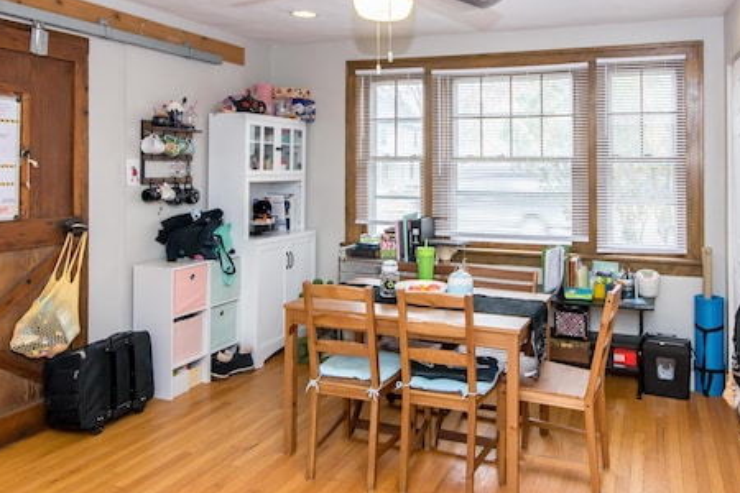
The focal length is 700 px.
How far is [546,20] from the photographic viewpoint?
4.92m

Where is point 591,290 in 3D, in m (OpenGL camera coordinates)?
(1.56, -0.30, -5.05)

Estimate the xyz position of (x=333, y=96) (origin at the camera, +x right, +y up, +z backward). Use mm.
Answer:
(-315, 1278, -5912)

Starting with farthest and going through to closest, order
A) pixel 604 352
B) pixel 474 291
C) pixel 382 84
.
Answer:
pixel 382 84, pixel 474 291, pixel 604 352

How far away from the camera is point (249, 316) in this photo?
5177 mm

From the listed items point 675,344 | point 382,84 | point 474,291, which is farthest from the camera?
point 382,84

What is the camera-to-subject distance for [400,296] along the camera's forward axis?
3.17 metres

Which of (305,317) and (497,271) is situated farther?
(497,271)

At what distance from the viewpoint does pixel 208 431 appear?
3993mm

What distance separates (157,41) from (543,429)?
3.38 metres

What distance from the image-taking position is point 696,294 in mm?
4998

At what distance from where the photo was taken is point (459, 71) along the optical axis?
551cm

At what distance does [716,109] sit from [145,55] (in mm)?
3874

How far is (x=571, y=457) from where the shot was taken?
372 centimetres

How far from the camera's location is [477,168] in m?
5.58

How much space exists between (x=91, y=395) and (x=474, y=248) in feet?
9.75

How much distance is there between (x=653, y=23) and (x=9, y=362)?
4.67 metres

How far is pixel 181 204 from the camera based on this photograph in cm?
494

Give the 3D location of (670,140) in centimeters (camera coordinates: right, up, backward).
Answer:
(213, 76, -506)

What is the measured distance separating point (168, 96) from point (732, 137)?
12.2 feet

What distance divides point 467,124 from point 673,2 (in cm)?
171

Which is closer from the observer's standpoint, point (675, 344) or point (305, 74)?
point (675, 344)

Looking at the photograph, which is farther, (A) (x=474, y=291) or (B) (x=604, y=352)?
(A) (x=474, y=291)
